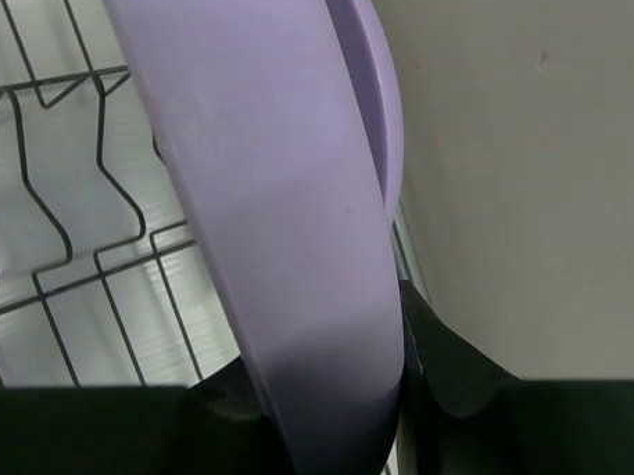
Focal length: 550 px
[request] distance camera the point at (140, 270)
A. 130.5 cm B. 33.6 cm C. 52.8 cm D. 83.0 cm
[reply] B. 33.6 cm
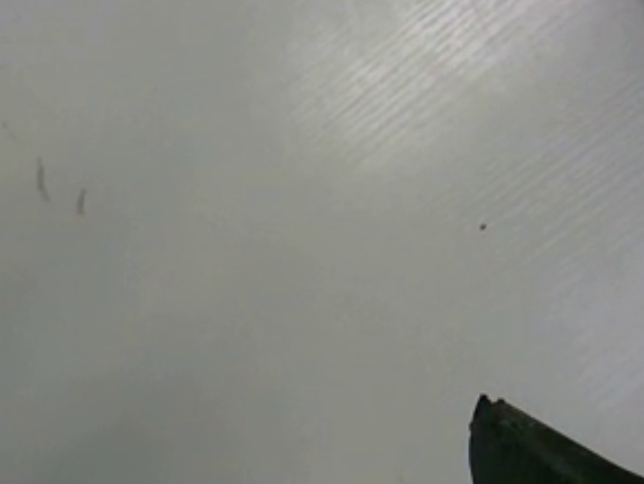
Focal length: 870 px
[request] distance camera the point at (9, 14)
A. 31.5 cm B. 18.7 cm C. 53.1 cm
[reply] A. 31.5 cm
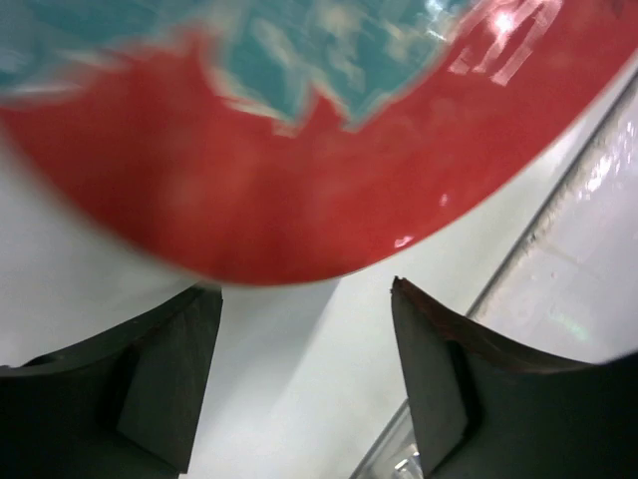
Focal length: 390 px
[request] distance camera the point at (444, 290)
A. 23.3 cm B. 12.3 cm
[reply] A. 23.3 cm
